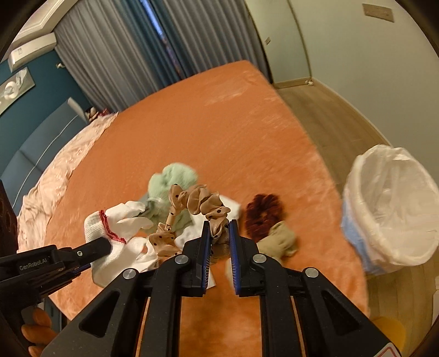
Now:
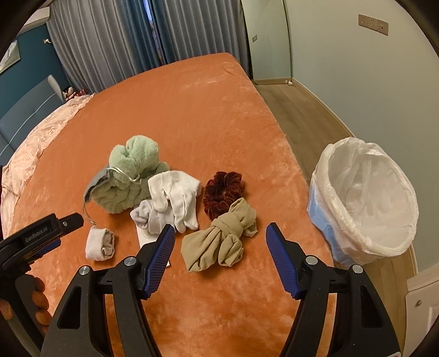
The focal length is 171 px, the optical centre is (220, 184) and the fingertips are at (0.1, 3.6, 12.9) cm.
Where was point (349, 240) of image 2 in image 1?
[379, 253]
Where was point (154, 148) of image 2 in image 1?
[193, 177]
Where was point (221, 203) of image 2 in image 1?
[262, 227]
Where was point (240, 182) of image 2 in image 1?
[279, 204]
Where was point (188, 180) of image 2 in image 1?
[229, 203]
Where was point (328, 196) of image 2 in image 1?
[360, 213]
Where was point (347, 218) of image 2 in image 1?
[377, 233]
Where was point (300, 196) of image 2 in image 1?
[334, 212]
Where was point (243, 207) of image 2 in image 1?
[283, 231]
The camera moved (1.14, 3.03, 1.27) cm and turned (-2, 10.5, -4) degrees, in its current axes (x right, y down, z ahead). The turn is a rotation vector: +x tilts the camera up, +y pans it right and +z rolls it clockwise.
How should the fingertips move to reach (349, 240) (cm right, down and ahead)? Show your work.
Match in image 1: (379, 253)
Lens distortion: too large to triangulate
Estimated depth ~ 17.8 cm
Right of the camera ~ 18.0 cm
Down from the camera ~ 7.9 cm
From the fingertips = (right, down, depth) - fingertips = (18.0, 7.9, 17.8) - (0.1, 3.6, 12.9) = (17.9, 4.3, 4.9) cm
Between the fingers? no
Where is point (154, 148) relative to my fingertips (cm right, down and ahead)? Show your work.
Match in image 1: (193, 177)
Lens distortion: too large to triangulate
Estimated depth ~ 26.0 cm
Right of the camera ~ -10.8 cm
Down from the camera ~ -5.8 cm
From the fingertips = (right, down, depth) - fingertips = (-10.8, -5.8, 26.0) - (0.1, 3.6, 12.9) = (-10.9, -9.4, 13.1) cm
Between the fingers? no
